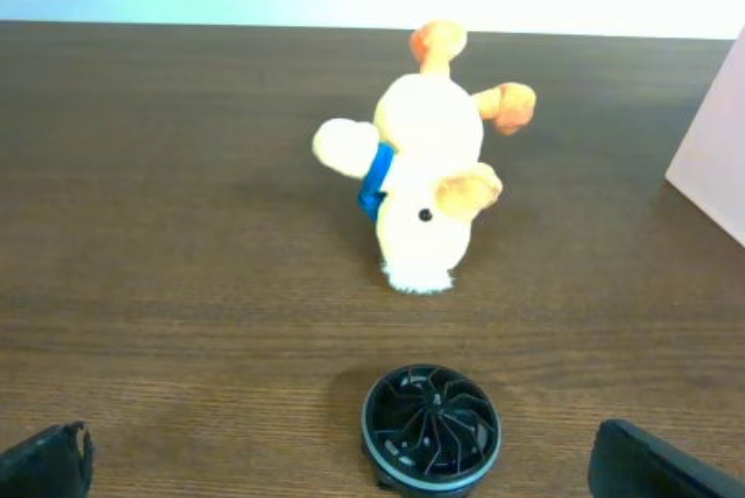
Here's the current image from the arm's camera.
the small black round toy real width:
5.0 cm
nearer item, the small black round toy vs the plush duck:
The small black round toy
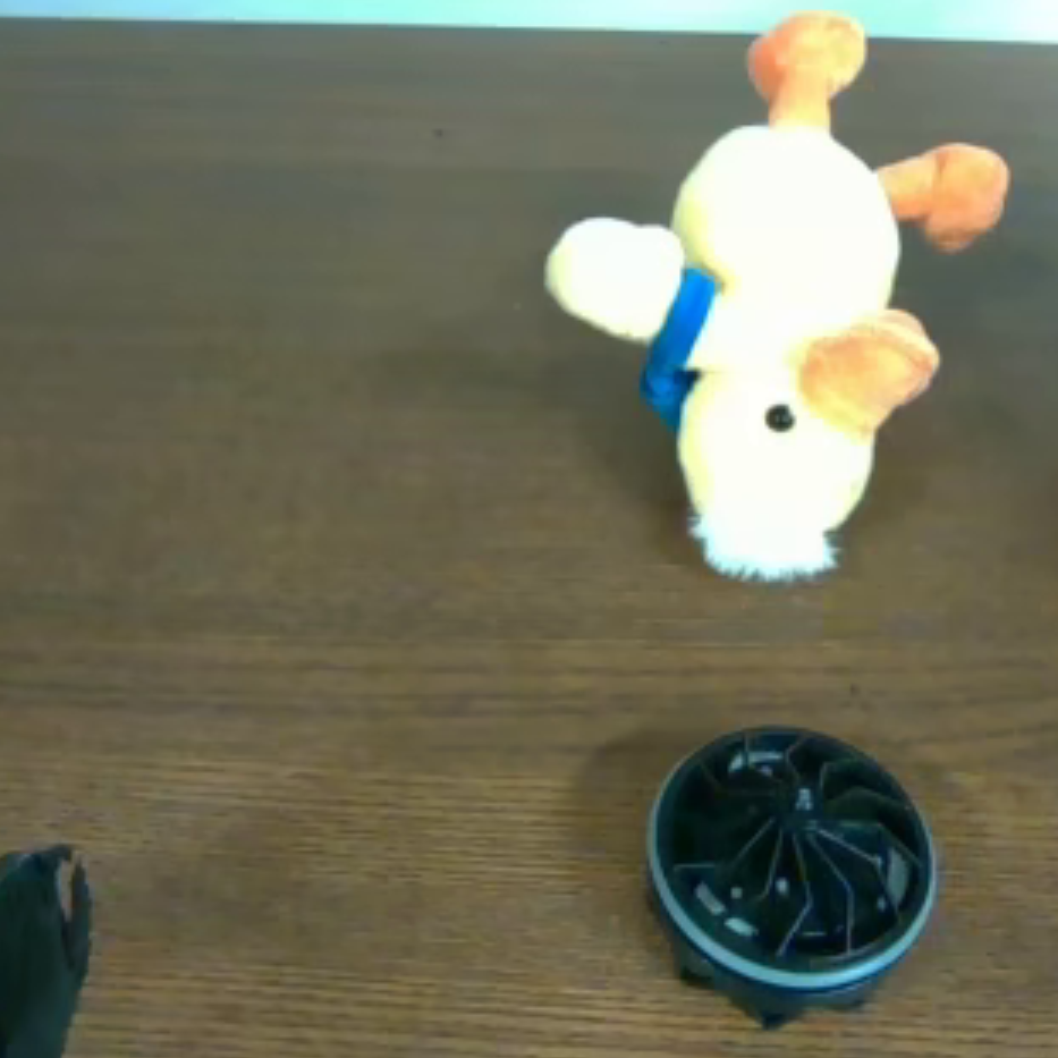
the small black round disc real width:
5.1 cm
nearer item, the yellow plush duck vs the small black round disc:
The small black round disc
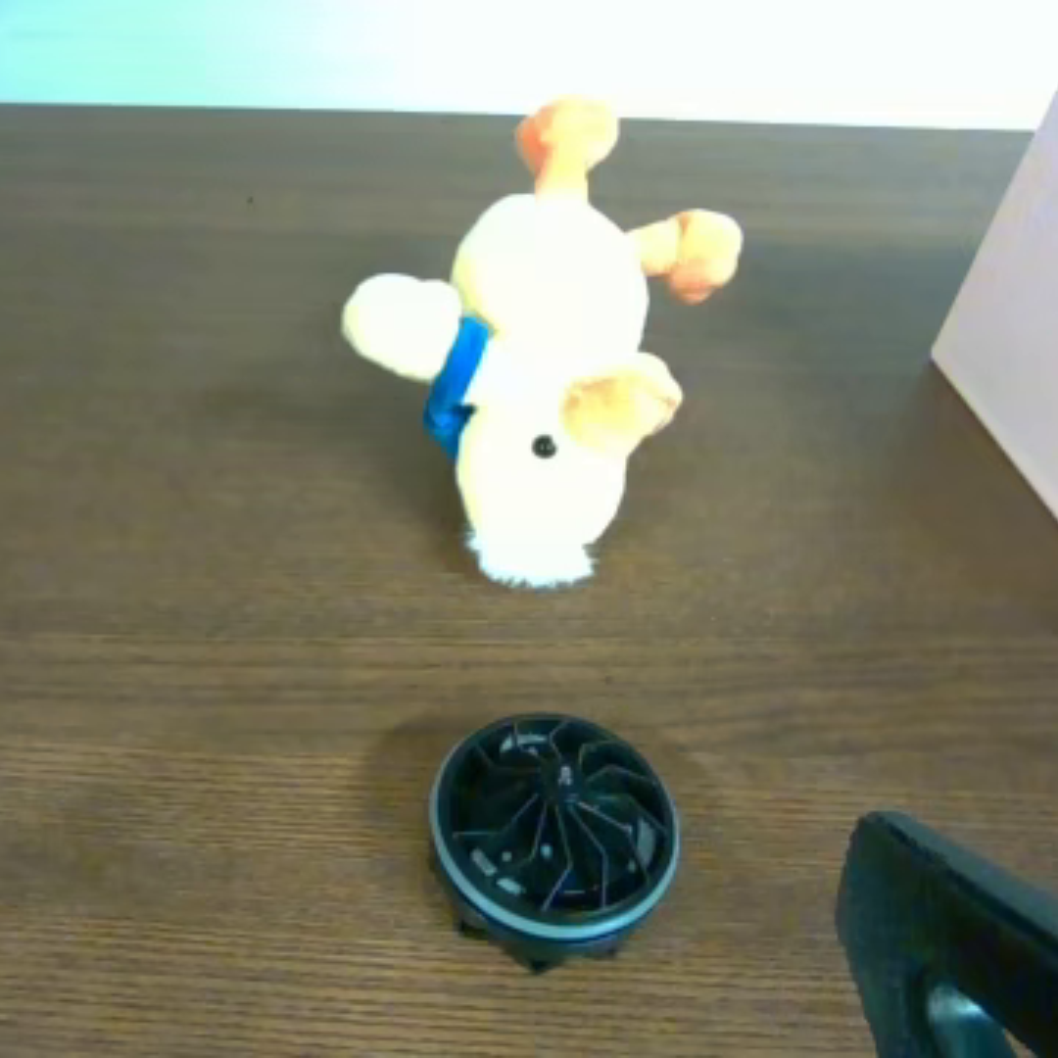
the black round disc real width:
5.1 cm
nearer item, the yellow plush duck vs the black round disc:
The black round disc
